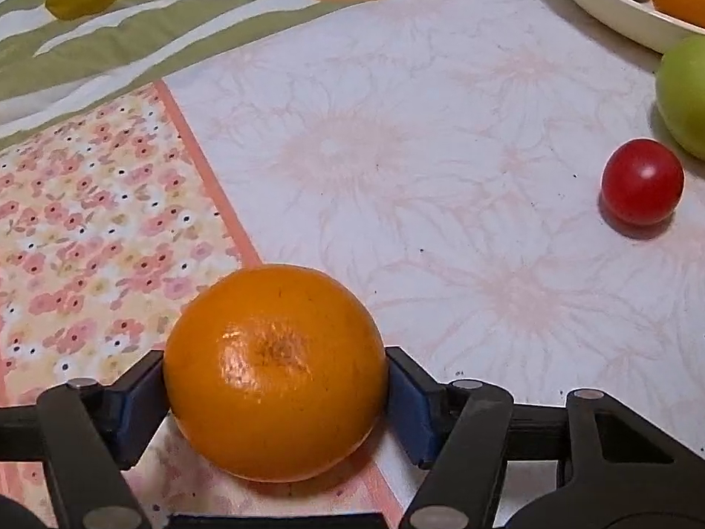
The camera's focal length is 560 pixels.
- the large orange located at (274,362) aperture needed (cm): 5.4
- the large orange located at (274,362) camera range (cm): 12.1
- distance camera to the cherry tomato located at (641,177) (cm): 16.2
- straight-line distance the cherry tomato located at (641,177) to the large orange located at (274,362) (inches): 5.6
